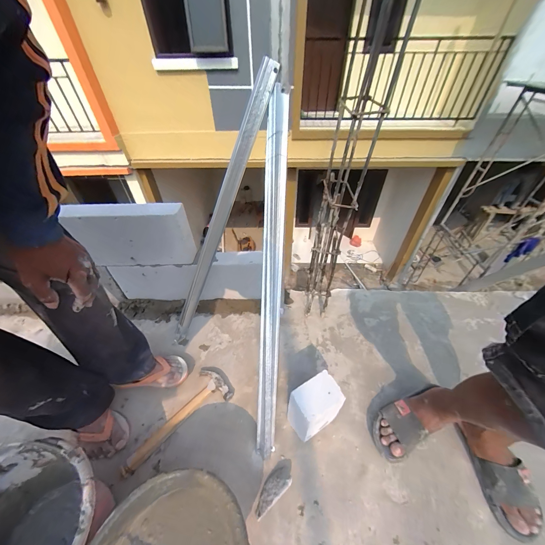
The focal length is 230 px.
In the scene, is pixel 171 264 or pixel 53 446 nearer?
pixel 53 446

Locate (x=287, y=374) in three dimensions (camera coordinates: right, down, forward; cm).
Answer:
(4.9, 33.7, 77.3)

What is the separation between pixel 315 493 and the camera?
1.857ft

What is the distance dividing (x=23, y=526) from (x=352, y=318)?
102.9 centimetres

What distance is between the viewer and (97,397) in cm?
67.3

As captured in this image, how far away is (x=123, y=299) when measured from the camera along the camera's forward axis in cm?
96.3

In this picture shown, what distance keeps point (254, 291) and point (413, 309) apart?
2.199ft

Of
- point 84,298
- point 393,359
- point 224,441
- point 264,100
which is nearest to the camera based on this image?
point 84,298

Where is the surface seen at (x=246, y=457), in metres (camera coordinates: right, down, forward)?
(-0.069, 0.493, 0.626)

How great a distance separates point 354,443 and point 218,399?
0.40 metres

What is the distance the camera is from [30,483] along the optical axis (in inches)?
20.64

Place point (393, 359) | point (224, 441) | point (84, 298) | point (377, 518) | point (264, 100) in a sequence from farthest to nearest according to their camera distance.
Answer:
point (393, 359), point (224, 441), point (377, 518), point (264, 100), point (84, 298)

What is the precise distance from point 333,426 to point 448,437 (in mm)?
311

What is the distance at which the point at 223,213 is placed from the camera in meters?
0.68

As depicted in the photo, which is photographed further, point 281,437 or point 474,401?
point 281,437

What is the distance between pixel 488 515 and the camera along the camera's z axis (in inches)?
21.02

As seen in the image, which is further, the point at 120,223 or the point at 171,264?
the point at 171,264

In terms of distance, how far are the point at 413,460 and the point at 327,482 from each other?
0.23 meters

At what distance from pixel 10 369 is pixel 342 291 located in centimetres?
99.3

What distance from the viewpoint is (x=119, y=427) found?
667 mm

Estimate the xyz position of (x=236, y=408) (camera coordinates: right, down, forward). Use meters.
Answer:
(-0.107, 0.408, 0.702)

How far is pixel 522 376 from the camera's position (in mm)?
274

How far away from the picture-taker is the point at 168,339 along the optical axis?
2.920 ft
